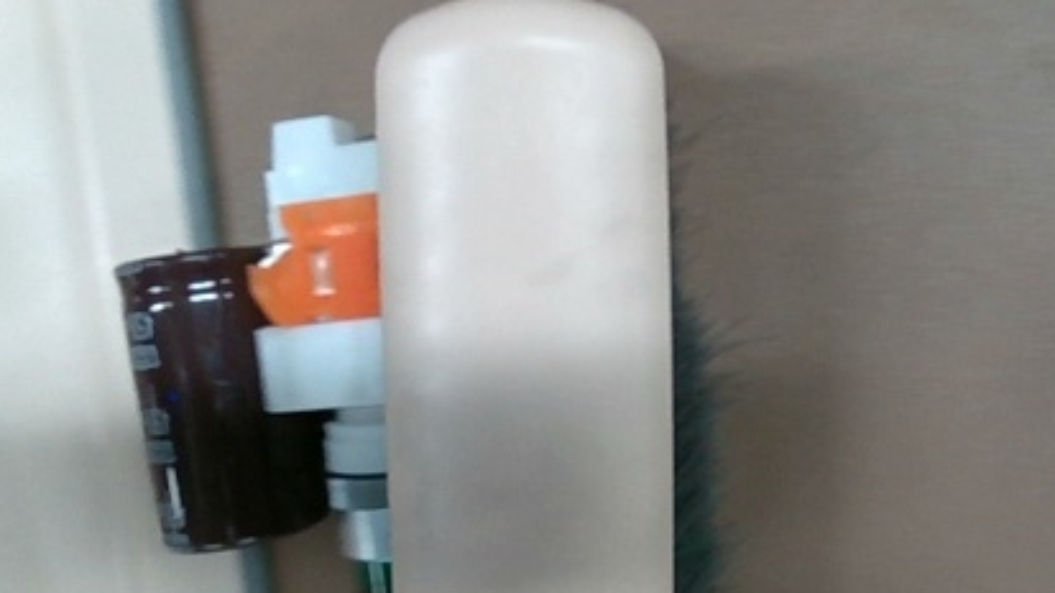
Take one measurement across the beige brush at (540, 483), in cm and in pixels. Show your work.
Real size ≈ 3.7 cm
Endpoints: (391, 489), (672, 479)
Apparent size = √((672 − 391)² + (489 − 479)²) = 281 px
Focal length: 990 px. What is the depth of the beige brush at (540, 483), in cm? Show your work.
Distance = focal length × real size / apparent size = 990 × 3.7 / 281 = 13.0 cm
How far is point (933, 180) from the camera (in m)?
0.164
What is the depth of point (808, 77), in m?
0.166
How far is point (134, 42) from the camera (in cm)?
18.8
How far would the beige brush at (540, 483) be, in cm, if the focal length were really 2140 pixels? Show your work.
Distance = focal length × real size / apparent size = 2140 × 3.7 / 281 = 28.2 cm
